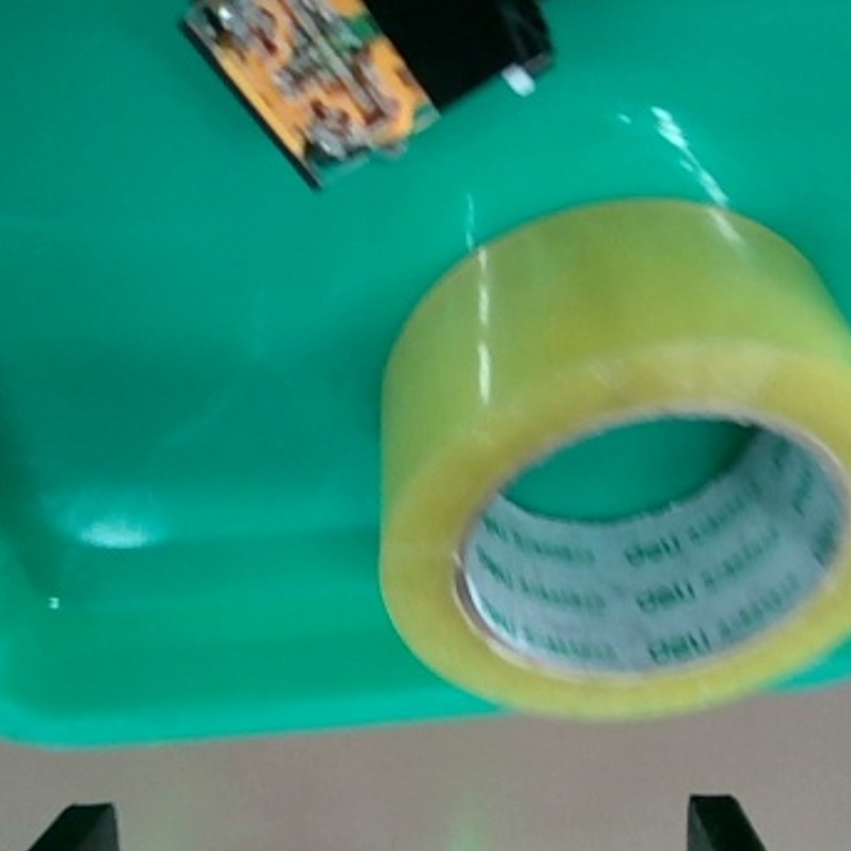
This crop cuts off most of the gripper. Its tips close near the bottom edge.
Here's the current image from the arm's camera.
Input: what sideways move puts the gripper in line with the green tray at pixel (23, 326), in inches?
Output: Maybe 3.3 in left.
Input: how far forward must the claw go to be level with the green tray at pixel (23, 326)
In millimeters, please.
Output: Approximately 44 mm.
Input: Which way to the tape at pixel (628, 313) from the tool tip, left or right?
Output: Right!
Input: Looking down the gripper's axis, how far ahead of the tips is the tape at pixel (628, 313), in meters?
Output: It's 0.010 m.
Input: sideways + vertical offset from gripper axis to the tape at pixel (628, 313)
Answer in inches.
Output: It's 1.5 in right and 3.4 in up in the gripper's frame.
